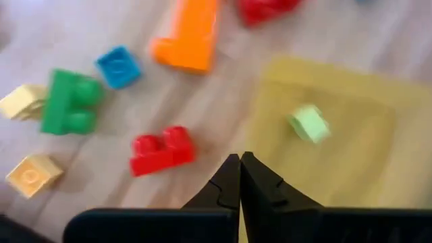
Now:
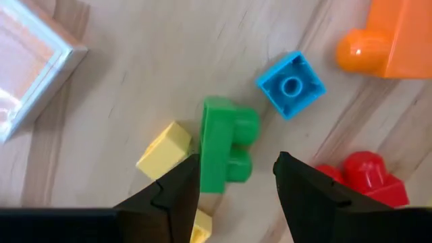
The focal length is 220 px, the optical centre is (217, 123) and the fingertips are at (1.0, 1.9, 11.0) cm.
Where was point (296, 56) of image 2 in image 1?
[119, 47]
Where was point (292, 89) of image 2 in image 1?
[118, 69]
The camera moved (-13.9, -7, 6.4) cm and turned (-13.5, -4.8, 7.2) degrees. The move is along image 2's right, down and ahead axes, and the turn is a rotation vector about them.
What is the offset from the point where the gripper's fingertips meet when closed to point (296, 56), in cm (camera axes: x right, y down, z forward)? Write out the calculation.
In image 1: (119, 47)
Lens distortion: small
With the camera's turn undone = (119, 47) rotated by (13.5, 4.8, -7.2) degrees = (118, 0)
Parallax in x = 118 - 296 = -178 px
Pixels from centre = 118 - 217 = -99 px
Depth = (focal length * move right - pixels from centre * move ahead) / parallax = (220 * (-13.9) - (-99) * 6.4) / (-178) = (-3058 - (-633.6)) / (-178) = -2424.4 / (-178) = 13.6 cm
Right of the camera = (x - centre x) * depth / focal length = (296 - 217) * 13.6 / 220 = 4.9 cm
Down from the camera = (y - centre y) * depth / focal length = (56 - 123) * 13.6 / 220 = -4.1 cm
Offset = (right, down, depth) - fingertips = (4.9, -4.1, 13.6) - (1.0, 1.9, 11.0) = (3.9, -6.0, 2.6) cm
Between the fingers? no
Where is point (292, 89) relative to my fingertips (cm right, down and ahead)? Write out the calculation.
In image 1: (118, 69)
Lens distortion: small
With the camera's turn undone = (118, 69) rotated by (13.5, 4.8, -7.2) degrees = (123, 26)
Parallax in x = 123 - 292 = -169 px
Pixels from centre = 123 - 217 = -94 px
Depth = (focal length * move right - pixels from centre * move ahead) / parallax = (220 * (-13.9) - (-94) * 6.4) / (-169) = (-3058 - (-601.6)) / (-169) = -2456.4 / (-169) = 14.5 cm
Right of the camera = (x - centre x) * depth / focal length = (292 - 217) * 14.5 / 220 = 4.9 cm
Down from the camera = (y - centre y) * depth / focal length = (89 - 123) * 14.5 / 220 = -2.2 cm
Offset = (right, down, depth) - fingertips = (4.9, -2.2, 14.5) - (1.0, 1.9, 11.0) = (3.9, -4.1, 3.5) cm
Between the fingers? no
